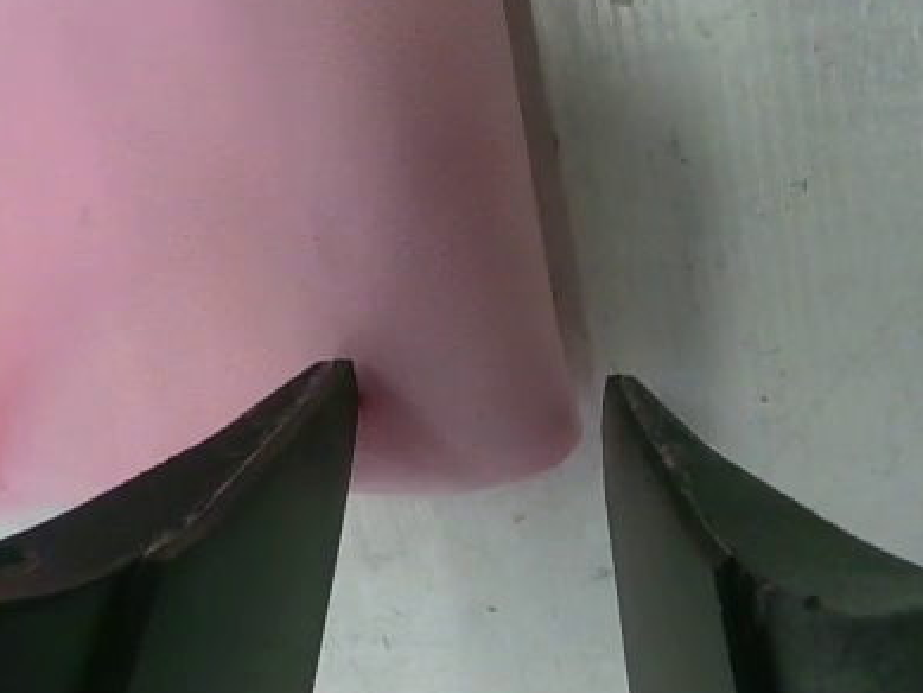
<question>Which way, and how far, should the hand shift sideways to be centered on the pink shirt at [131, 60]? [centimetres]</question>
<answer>left 5.5</answer>
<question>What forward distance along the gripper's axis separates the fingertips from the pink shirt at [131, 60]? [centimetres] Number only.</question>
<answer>3.8</answer>
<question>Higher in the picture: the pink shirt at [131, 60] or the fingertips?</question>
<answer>the pink shirt at [131, 60]</answer>
